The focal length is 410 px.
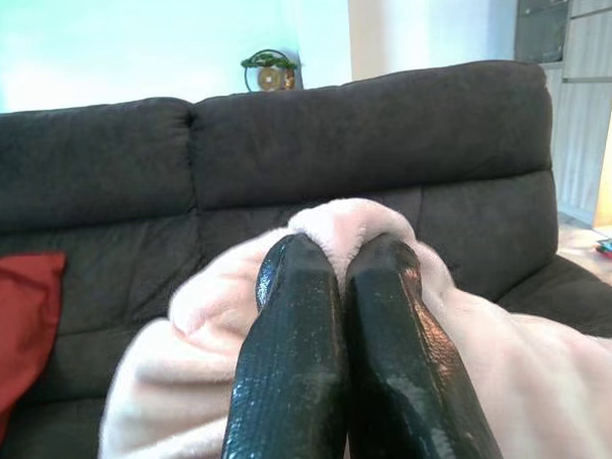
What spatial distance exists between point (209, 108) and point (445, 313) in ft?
2.425

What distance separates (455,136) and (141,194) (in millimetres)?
590

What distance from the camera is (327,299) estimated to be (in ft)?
0.215

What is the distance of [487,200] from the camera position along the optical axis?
77.0 centimetres

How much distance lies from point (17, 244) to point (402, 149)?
73.0cm

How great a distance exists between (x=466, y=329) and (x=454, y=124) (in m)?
0.708

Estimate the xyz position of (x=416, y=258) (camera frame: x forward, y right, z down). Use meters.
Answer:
(0.089, 0.024, 0.006)

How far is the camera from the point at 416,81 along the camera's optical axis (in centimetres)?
75.2

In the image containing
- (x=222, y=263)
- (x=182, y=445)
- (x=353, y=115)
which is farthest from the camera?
(x=353, y=115)

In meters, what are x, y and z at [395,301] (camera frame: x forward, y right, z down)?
(0.066, 0.014, 0.011)

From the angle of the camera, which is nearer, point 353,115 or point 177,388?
point 177,388

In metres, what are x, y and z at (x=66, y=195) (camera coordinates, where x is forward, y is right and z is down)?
(0.743, -0.439, -0.062)

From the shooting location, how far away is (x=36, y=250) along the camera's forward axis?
29.50 inches

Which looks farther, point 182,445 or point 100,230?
point 100,230

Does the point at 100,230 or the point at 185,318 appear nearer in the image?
the point at 185,318

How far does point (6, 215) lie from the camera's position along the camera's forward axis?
2.441ft

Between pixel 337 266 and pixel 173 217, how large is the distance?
0.745 meters

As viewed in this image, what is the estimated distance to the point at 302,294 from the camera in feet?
0.216

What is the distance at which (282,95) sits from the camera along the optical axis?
757 mm

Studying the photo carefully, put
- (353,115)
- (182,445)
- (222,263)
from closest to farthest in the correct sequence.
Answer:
(182,445) < (222,263) < (353,115)

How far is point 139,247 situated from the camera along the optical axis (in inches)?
30.02

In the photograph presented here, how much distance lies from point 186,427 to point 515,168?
826 mm

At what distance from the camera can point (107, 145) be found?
29.35 inches
